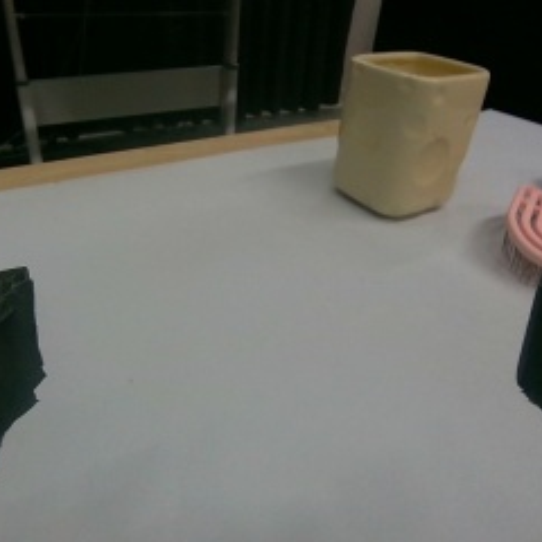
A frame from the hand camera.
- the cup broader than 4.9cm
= Yes
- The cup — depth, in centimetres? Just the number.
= 33.9
